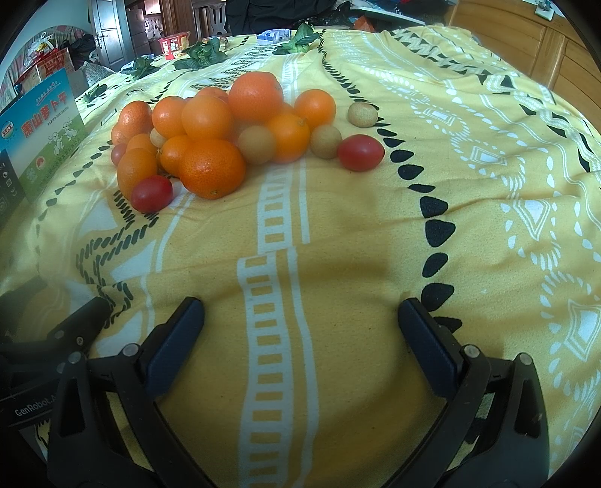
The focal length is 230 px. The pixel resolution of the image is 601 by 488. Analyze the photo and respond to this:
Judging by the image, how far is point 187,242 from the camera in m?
0.12

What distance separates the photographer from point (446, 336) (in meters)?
0.07

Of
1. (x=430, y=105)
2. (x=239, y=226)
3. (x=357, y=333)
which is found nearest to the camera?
(x=357, y=333)

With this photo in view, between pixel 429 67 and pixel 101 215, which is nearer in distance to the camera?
pixel 101 215

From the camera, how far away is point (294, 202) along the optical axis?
0.12m

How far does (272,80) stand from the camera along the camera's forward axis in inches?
5.16

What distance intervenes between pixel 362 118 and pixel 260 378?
7.56 inches

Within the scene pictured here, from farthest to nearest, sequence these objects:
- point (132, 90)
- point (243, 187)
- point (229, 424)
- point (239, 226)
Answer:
point (132, 90) > point (243, 187) > point (239, 226) > point (229, 424)

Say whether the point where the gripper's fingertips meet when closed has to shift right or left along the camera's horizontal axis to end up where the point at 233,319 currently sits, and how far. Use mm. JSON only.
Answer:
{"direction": "left", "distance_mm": 30}

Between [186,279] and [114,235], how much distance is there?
0.245 feet

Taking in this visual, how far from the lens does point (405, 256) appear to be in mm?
102

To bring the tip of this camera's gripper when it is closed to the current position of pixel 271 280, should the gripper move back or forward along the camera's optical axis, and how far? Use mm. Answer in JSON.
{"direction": "back", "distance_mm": 27}

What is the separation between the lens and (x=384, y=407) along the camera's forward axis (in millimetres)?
71

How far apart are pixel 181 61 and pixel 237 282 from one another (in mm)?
605

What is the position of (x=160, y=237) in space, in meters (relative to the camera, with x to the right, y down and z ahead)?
(-0.079, 0.000, 0.118)

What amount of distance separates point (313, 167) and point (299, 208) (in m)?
0.05

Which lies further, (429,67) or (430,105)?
(429,67)

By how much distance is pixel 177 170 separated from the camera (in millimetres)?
151

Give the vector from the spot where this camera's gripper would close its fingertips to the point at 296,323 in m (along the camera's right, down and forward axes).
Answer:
(-0.001, 0.001, -0.033)

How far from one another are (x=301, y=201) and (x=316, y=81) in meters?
0.25

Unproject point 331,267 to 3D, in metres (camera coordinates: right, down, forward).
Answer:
(0.015, 0.013, 0.102)

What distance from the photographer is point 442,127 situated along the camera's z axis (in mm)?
185

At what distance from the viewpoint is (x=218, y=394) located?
7.6cm

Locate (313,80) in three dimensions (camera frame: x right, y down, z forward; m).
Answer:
(0.023, -0.223, 0.271)

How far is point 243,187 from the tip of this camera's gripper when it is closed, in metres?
0.08

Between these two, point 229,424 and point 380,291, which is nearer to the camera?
point 229,424

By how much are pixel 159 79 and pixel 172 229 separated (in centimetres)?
53.6
